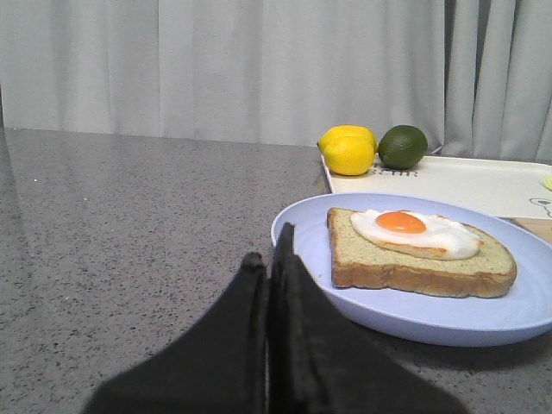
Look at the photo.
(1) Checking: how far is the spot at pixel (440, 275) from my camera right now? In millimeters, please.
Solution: around 302 mm
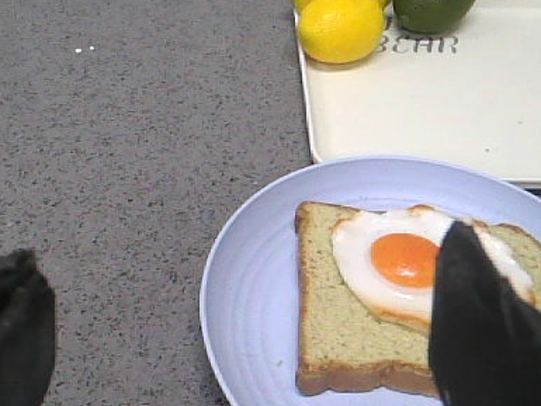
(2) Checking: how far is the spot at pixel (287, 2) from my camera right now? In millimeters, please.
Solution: around 653 mm
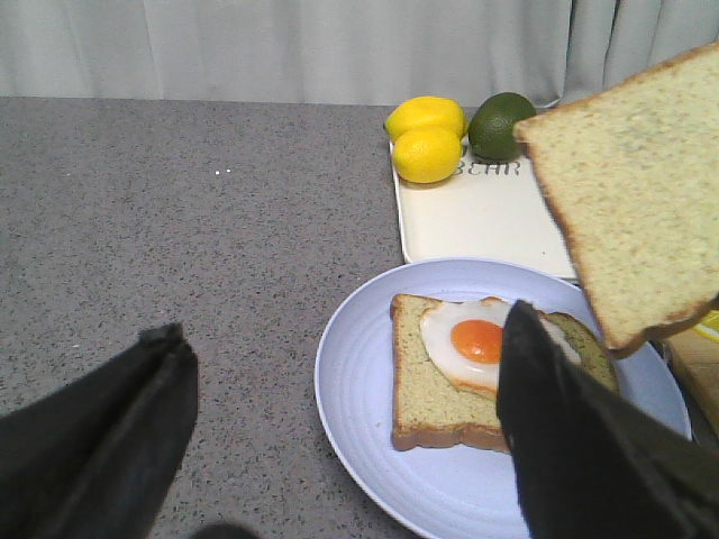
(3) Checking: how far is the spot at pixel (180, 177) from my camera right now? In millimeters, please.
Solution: around 576 mm
